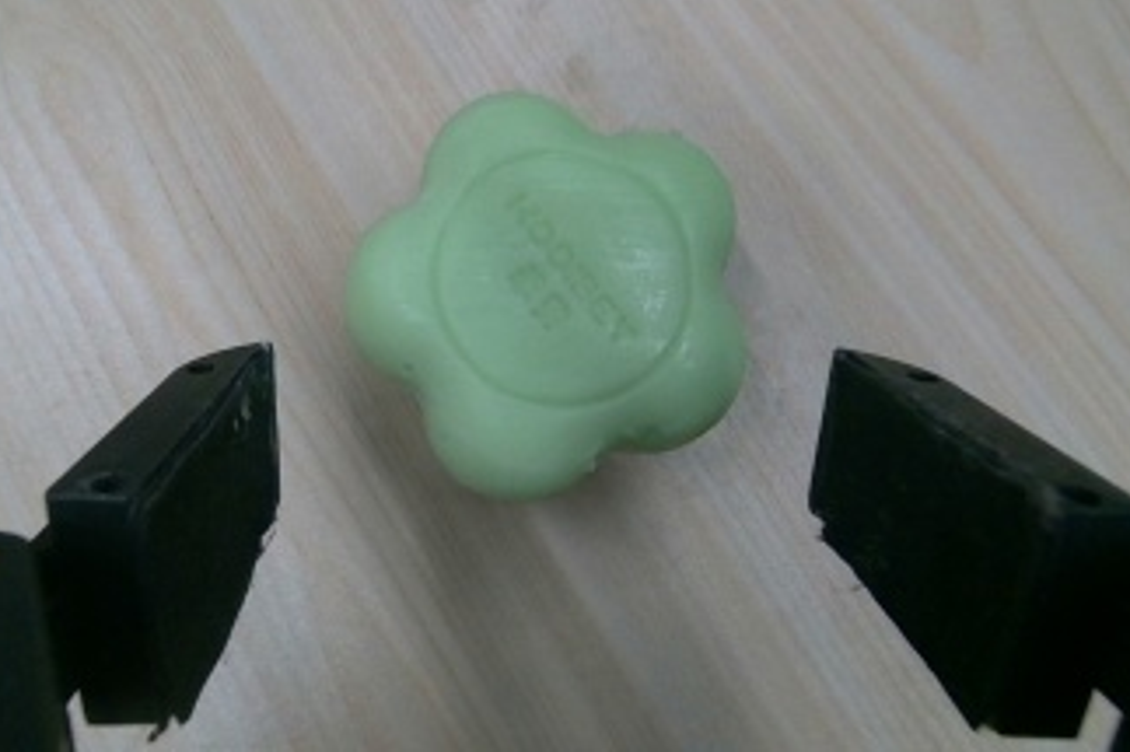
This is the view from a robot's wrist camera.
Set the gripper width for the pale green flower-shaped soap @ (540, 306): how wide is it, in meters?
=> I'd estimate 0.057 meters.
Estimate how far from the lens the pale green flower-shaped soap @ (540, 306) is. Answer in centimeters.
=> 11.2 centimeters, roughly.
